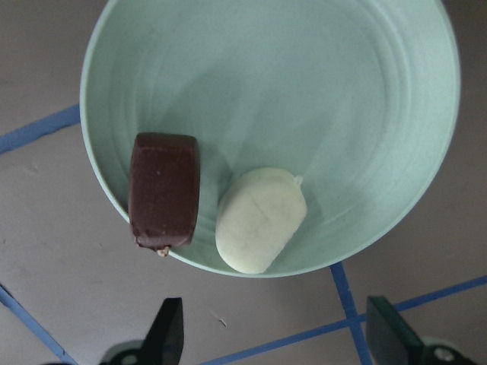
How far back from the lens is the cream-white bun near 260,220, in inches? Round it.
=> The camera is 8 inches from the cream-white bun near 260,220.
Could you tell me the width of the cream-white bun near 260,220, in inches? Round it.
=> The cream-white bun near 260,220: about 2 inches.
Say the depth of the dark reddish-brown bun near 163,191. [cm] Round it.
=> 18 centimeters or so.
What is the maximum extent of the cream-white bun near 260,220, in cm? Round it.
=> That's around 7 centimeters.
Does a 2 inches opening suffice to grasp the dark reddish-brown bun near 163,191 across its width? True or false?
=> true
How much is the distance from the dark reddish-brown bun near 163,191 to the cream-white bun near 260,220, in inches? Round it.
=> I get 2 inches.
